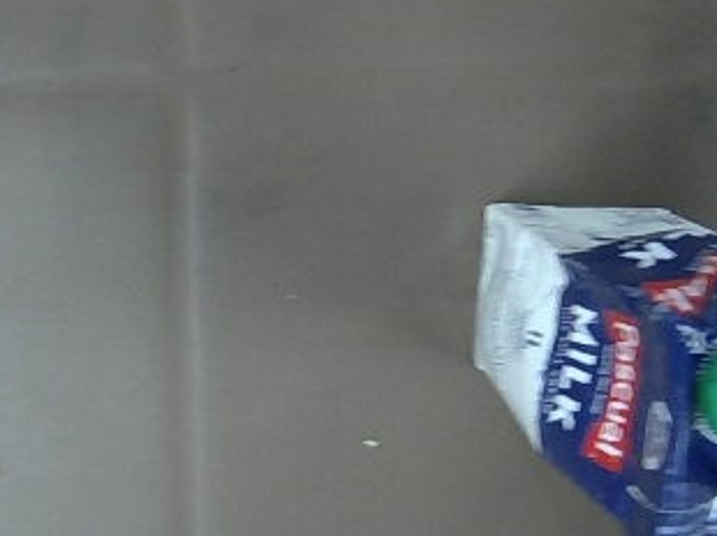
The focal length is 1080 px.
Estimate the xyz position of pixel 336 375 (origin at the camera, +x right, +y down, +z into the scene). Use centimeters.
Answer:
(-0.9, 4.6, 45.6)

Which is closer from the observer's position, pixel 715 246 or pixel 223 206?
pixel 715 246

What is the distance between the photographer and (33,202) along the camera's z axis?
43.1 centimetres

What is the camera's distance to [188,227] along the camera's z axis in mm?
439

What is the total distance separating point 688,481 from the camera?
0.902 feet

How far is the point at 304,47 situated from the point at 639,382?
8.02 inches

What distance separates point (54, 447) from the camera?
1.475 ft

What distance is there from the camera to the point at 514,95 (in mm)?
443

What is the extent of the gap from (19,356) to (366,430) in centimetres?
15.0

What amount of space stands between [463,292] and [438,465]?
0.077 metres

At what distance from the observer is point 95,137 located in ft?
1.408

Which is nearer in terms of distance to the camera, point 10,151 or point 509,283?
point 509,283

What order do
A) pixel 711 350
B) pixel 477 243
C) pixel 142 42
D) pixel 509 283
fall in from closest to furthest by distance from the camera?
pixel 711 350, pixel 509 283, pixel 142 42, pixel 477 243

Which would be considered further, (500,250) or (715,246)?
(500,250)

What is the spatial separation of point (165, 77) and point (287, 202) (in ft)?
0.231

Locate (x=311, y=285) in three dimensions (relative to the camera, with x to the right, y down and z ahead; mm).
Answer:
(-20, 7, 449)

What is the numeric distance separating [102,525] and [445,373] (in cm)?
16.2

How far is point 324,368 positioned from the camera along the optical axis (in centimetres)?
45.6

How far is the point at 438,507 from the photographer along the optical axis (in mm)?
472

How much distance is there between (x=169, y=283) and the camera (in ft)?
1.452

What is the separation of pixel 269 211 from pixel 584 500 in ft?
0.616

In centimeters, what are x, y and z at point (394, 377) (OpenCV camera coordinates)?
(1.5, 4.7, 45.9)

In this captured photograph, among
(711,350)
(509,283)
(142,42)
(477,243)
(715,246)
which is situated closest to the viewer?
(711,350)
